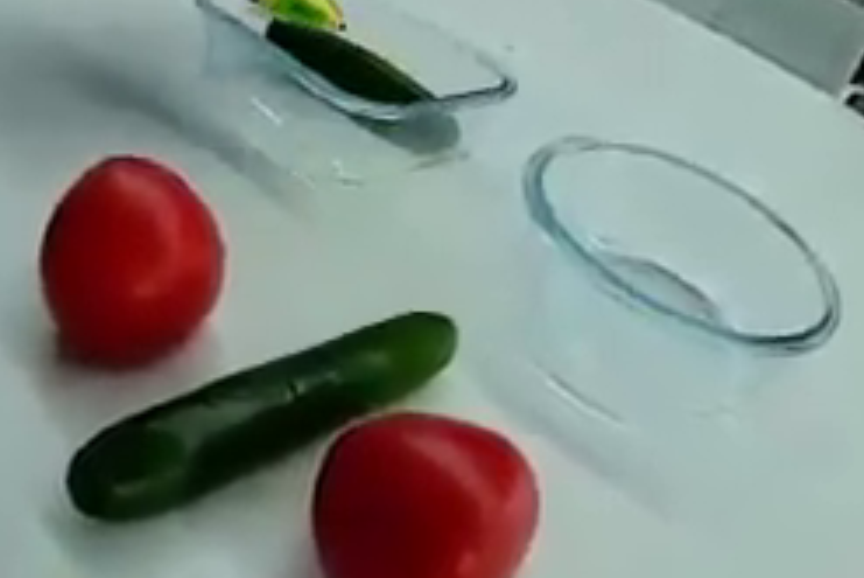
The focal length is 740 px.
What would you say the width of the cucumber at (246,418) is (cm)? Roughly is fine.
The real width of the cucumber at (246,418) is roughly 3 centimetres.
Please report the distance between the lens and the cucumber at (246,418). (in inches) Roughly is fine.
The cucumber at (246,418) appears at a camera distance of 9 inches.
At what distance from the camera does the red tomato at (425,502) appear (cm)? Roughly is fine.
In camera coordinates, the red tomato at (425,502) has a depth of 19 centimetres.
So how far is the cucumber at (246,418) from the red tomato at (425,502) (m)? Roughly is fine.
Going straight from the cucumber at (246,418) to the red tomato at (425,502) covers 0.07 metres.
